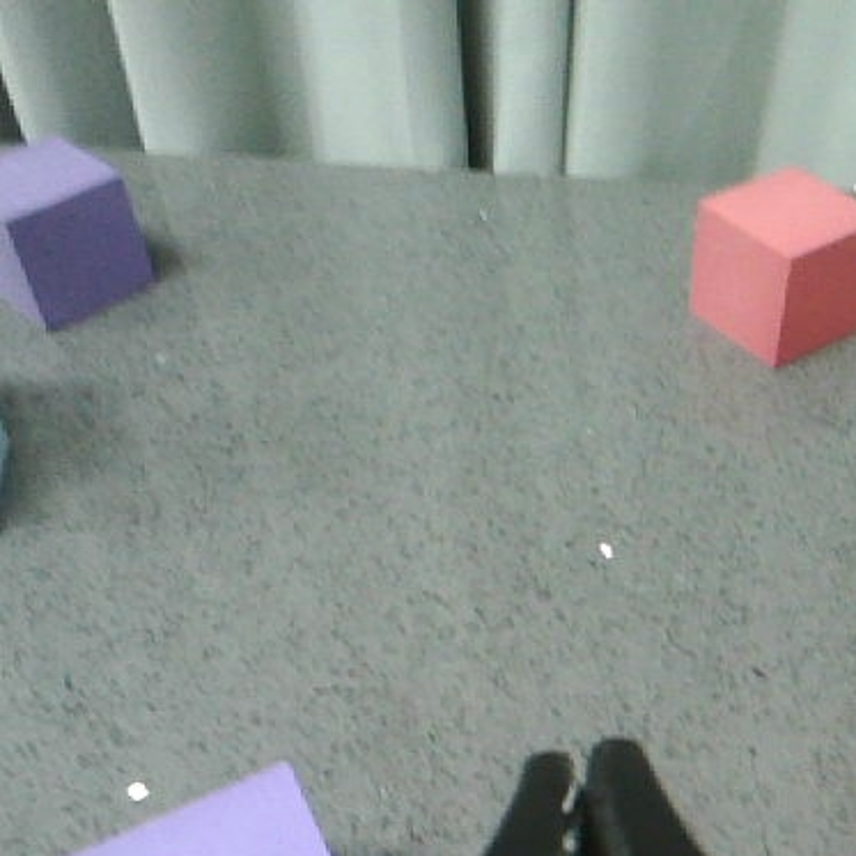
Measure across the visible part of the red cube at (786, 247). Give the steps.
Real size: about 9.4 cm
Endpoints: (766, 360), (800, 170)
Apparent size = sqrt((800 - 766)^2 + (360 - 170)^2) = 193 px
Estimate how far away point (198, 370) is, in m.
0.527
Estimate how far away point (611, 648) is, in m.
0.409
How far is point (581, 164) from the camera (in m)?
0.662
